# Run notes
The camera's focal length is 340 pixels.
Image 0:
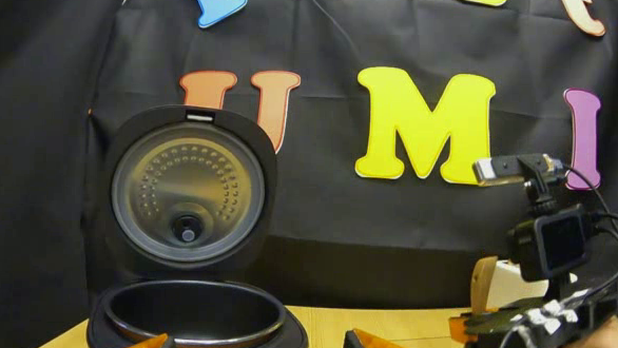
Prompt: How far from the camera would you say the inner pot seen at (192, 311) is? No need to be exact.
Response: 37 cm

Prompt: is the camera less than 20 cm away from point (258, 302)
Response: no

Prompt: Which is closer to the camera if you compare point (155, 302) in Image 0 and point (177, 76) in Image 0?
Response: point (155, 302) in Image 0

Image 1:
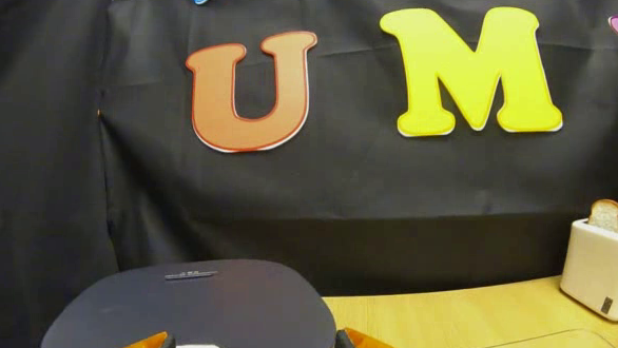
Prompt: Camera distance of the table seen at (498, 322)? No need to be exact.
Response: 43 cm

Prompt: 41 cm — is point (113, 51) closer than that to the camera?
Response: no

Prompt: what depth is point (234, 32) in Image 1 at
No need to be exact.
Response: 70 cm

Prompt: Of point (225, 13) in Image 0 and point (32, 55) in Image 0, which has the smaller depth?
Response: point (32, 55) in Image 0

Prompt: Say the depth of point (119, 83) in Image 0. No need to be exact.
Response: 78 cm

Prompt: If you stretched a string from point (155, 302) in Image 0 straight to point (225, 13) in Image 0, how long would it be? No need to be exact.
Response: 85 cm

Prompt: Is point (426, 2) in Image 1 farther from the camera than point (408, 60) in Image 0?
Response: no

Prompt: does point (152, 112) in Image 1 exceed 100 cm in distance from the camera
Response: no

